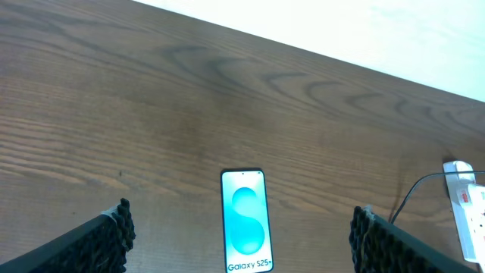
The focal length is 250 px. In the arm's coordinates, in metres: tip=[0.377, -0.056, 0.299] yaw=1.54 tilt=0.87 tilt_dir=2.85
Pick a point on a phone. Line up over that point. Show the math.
Phone: at (248, 249)
Going straight down, the gripper lands at: (183, 230)
Offset right in the image ≈ 0.100 m
Offset up in the image ≈ -0.027 m
Image right, in the arm's axes = (cos(yaw), sin(yaw)) = (cos(1.54), sin(1.54)) = (0.031, 1.000)
Image up, in the arm's axes = (-sin(yaw), cos(yaw)) = (-1.000, 0.031)
Move = offset right · image right + offset up · image up = 0.100 · (0.031, 1.000) + (-0.027) · (-1.000, 0.031) = (0.030, 0.099) m
Target = tip + move = (0.377, -0.056) + (0.030, 0.099) = (0.407, 0.043) m
Distance to move = √(0.030² + 0.099²) = 0.103 m
Lined up before moving (within 0.02 m)? 0.103 ≥ 0.02, so no
